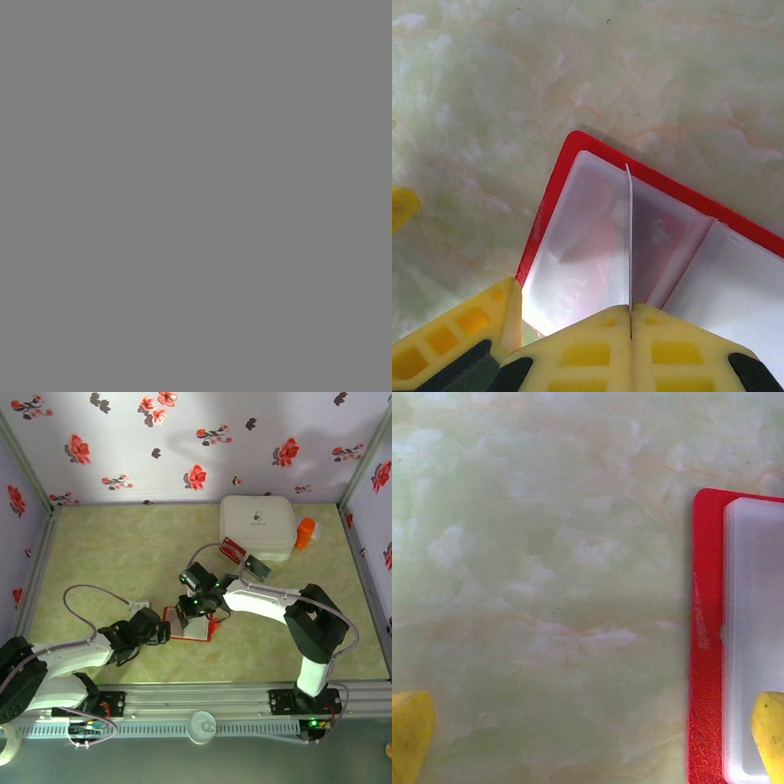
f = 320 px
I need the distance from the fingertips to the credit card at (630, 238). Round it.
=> 5cm.
